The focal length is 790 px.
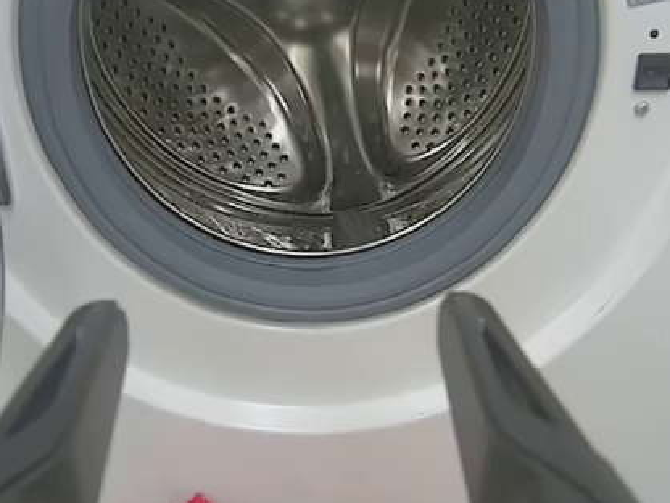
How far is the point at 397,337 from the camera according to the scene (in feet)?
1.729

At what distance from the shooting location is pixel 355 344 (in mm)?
528

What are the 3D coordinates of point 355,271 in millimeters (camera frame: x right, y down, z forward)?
(13, 12, 514)

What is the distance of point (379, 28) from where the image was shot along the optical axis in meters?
0.756

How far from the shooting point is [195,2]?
0.748 metres

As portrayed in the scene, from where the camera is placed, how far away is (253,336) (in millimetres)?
522

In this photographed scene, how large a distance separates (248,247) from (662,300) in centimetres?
26.3

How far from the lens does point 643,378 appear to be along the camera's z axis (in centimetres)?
52.6

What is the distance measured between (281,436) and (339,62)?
1.306 ft

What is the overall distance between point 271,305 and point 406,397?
0.113m

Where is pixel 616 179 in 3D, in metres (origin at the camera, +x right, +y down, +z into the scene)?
(0.168, -0.043, 0.477)

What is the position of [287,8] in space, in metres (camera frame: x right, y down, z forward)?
(-0.046, -0.240, 0.763)

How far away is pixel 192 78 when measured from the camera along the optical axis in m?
0.779

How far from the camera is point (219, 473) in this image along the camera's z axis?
55.4 centimetres

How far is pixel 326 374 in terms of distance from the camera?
0.538m

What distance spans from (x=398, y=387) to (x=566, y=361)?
4.32 inches
